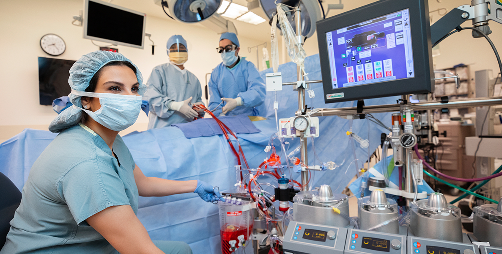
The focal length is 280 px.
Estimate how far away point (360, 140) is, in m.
1.306
